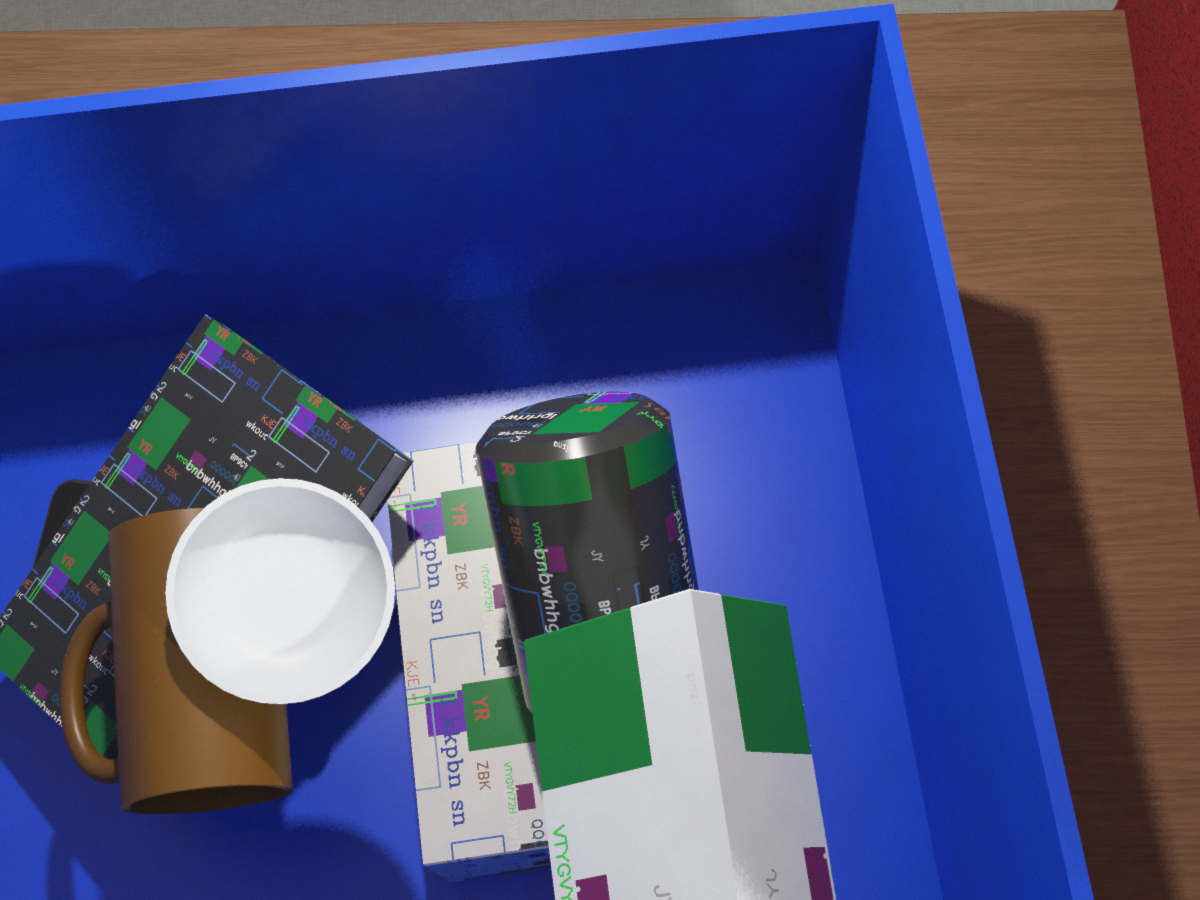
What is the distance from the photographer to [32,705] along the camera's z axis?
0.852 metres

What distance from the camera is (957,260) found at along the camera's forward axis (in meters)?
0.938

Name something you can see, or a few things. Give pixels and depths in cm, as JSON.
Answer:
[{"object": "mug", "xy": [167, 696], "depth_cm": 69.4}]

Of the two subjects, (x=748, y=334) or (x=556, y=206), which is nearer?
(x=556, y=206)

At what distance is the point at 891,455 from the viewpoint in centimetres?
81.3

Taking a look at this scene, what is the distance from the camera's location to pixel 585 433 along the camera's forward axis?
688 mm

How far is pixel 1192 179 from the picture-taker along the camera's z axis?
0.888 m

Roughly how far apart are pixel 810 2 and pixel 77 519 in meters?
1.406

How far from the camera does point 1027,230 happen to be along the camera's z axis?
0.944 meters

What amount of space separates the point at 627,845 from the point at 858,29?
0.345 metres

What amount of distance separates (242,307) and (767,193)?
0.879 ft

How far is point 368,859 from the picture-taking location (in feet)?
2.715

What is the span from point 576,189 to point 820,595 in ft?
0.751

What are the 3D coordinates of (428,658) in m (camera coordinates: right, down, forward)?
(-0.076, 0.092, 0.791)

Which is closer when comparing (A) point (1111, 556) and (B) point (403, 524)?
(B) point (403, 524)

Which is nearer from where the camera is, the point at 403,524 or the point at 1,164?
the point at 1,164

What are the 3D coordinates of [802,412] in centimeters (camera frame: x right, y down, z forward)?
(10.2, -1.9, 90.5)

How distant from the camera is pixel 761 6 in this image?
2021 millimetres
